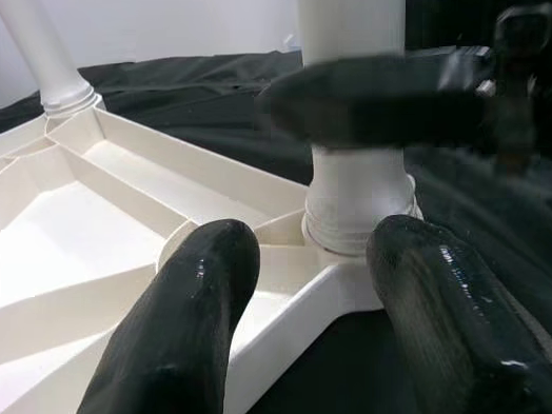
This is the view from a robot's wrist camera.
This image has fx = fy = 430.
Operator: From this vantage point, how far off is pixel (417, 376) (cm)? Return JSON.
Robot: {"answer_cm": 6.8}
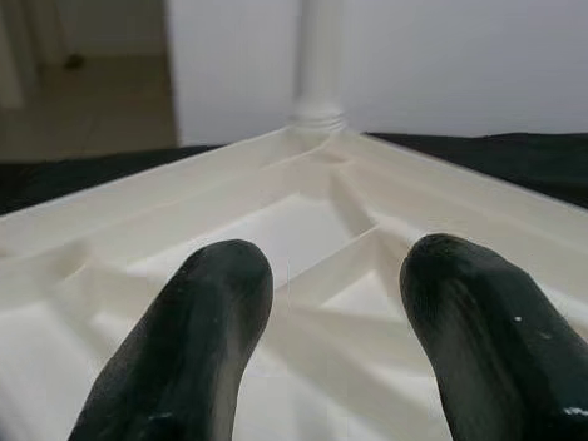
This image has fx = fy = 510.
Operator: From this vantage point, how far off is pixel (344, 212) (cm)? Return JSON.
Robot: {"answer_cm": 38.0}
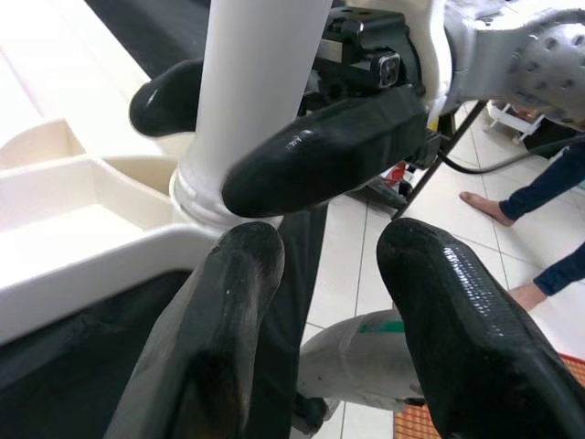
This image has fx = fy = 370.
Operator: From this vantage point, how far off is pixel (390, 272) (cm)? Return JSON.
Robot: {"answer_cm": 9.2}
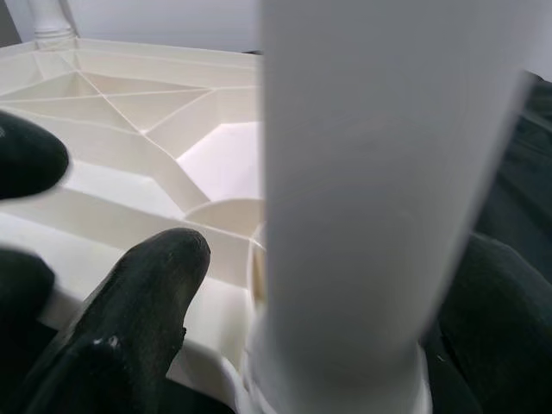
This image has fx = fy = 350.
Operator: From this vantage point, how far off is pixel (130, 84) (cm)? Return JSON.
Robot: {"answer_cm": 36.5}
